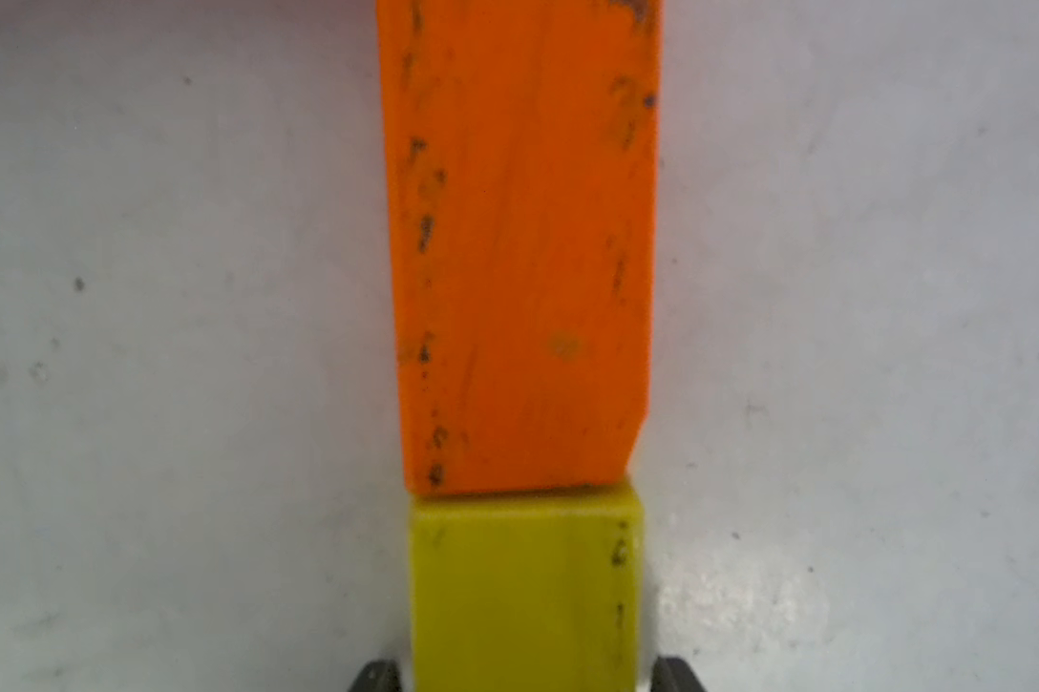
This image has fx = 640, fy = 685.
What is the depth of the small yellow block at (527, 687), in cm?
7.8
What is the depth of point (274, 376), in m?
0.081
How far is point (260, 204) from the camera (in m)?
0.075
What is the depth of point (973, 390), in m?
0.088
